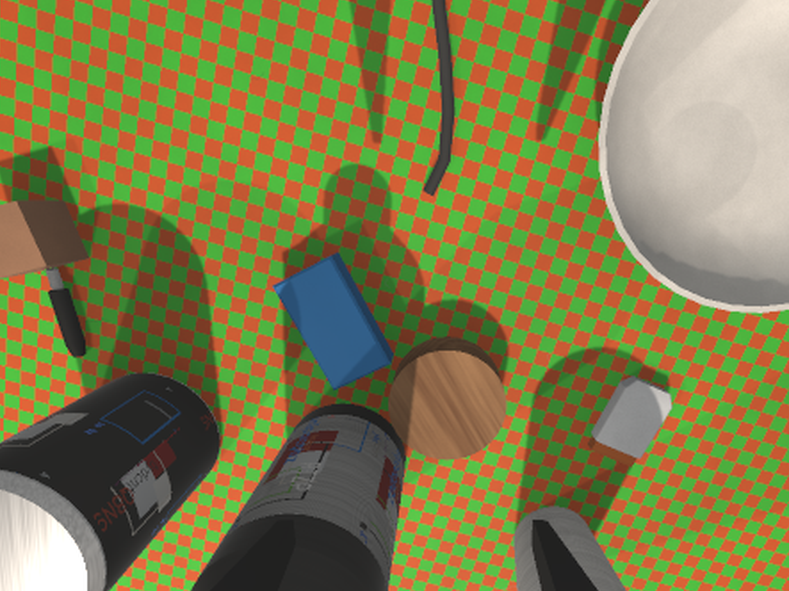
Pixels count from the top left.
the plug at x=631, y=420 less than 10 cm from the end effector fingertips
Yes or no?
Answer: no
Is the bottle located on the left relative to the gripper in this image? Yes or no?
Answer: yes
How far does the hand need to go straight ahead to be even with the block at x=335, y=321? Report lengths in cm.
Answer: 12.0
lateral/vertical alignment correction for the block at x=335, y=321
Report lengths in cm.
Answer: left 4.5 / up 3.3
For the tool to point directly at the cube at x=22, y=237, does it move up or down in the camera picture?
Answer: up
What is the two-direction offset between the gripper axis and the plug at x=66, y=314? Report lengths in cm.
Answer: left 18.8 / up 3.4
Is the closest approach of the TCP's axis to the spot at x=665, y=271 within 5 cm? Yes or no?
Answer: no
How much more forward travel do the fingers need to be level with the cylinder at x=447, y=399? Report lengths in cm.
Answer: 11.5
